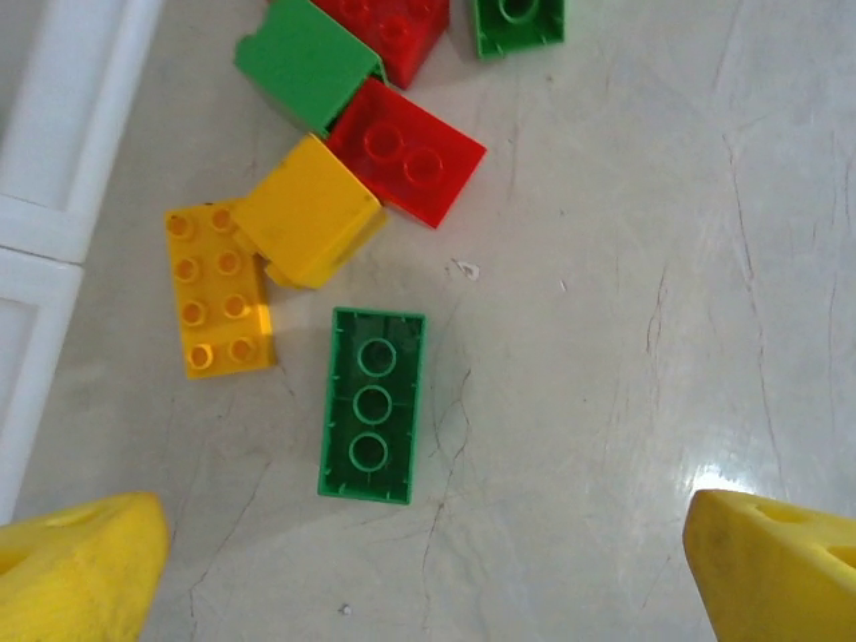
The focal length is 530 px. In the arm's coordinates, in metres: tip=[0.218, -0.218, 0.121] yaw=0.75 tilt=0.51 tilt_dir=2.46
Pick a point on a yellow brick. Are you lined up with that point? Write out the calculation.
Yellow brick: at (217, 286)
Going straight down, the gripper lands at: (444, 430)
Gap right in the image ≈ -0.081 m
Gap up in the image ≈ 0.054 m
Image right, in the arm's axes = (cos(yaw), sin(yaw)) = (cos(0.75), sin(0.75)) = (0.732, 0.682)
Image up, in the arm's axes = (-sin(yaw), cos(yaw)) = (-0.682, 0.732)
Move = gap right × image right + gap up × image up = -0.081 × (0.732, 0.682) + 0.054 × (-0.682, 0.732) = (-0.096, -0.016) m
New position = tip + move = (0.218, -0.218) + (-0.096, -0.016) = (0.122, -0.234) m
Length of the move = √((-0.096)² + (-0.016)²) = 0.097 m
Lined up (within 0.02 m)? 0.097 ≥ 0.02, so no
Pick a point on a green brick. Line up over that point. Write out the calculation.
Green brick: at (372, 405)
Going straight down, the gripper lands at: (444, 430)
Gap right in the image ≈ -0.024 m
Gap up in the image ≈ 0.011 m
Image right, in the arm's axes = (cos(yaw), sin(yaw)) = (cos(0.75), sin(0.75)) = (0.732, 0.682)
Image up, in the arm's axes = (-sin(yaw), cos(yaw)) = (-0.682, 0.732)
Move = gap right × image right + gap up × image up = -0.024 × (0.732, 0.682) + 0.011 × (-0.682, 0.732) = (-0.025, -0.008) m
New position = tip + move = (0.218, -0.218) + (-0.025, -0.008) = (0.193, -0.226) m
Length of the move = √((-0.025)² + (-0.008)²) = 0.026 m
Lined up to begin with (within 0.02 m)? 0.026 ≥ 0.02, so no
